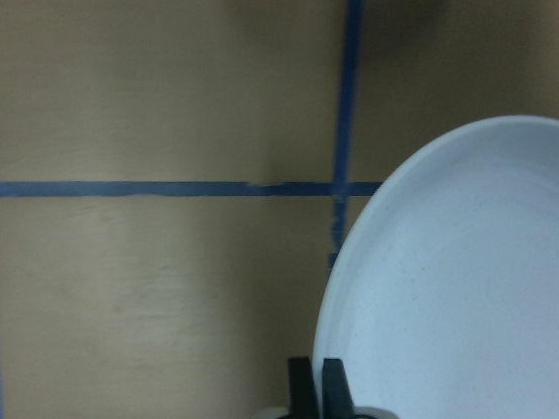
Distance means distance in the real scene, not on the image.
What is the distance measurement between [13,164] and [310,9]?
0.203 meters

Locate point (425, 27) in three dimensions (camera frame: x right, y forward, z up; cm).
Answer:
(9.3, 29.9, 11.5)

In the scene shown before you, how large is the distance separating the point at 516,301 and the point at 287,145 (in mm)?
162

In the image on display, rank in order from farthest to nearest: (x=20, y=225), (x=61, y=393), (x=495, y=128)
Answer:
1. (x=61, y=393)
2. (x=20, y=225)
3. (x=495, y=128)

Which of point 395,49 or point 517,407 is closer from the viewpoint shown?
point 517,407

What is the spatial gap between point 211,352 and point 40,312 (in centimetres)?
11.3

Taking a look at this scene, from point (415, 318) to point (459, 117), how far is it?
0.562 ft

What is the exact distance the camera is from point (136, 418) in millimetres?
319

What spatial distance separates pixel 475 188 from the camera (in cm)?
19.1

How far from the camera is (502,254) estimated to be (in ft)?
0.647

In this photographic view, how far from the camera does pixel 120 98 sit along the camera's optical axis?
11.13 inches

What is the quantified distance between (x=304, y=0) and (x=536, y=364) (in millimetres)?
233

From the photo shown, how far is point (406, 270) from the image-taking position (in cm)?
19.2

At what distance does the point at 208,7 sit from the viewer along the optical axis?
0.279 m

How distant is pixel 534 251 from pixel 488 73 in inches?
6.17

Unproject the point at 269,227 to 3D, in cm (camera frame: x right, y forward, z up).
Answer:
(-0.6, 30.8, -1.2)

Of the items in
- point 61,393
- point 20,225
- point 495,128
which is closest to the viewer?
point 495,128

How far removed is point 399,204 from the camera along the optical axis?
0.184 m

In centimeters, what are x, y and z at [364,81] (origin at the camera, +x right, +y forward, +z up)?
(5.4, 29.9, 8.1)

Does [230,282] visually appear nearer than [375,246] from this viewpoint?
No

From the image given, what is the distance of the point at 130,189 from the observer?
0.293 m

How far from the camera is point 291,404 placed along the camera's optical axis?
0.415 ft

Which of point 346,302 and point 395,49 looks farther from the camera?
point 395,49
